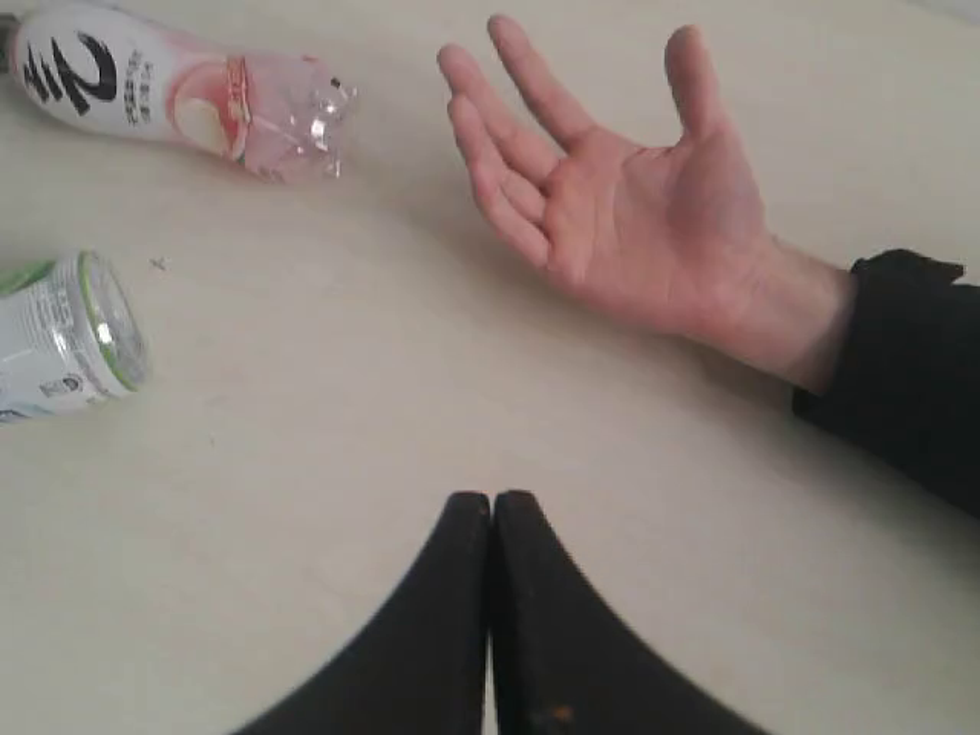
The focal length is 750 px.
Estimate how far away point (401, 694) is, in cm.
6.6
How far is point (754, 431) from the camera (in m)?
0.38
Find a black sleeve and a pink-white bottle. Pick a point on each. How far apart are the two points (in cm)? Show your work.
Black sleeve: pixel (904, 397), depth ~ 32.0 cm
Pink-white bottle: pixel (100, 68), depth ~ 37.9 cm
Difference in the image plane ~ 40.1 cm
Depth difference = 37.9 - 32.0 = 5.9 cm
Straight-line distance = sqrt(difference in the image plane**2 + depth difference**2) = sqrt(40.1**2 + 5.9**2) = 40.5 cm
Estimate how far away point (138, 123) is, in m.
0.39
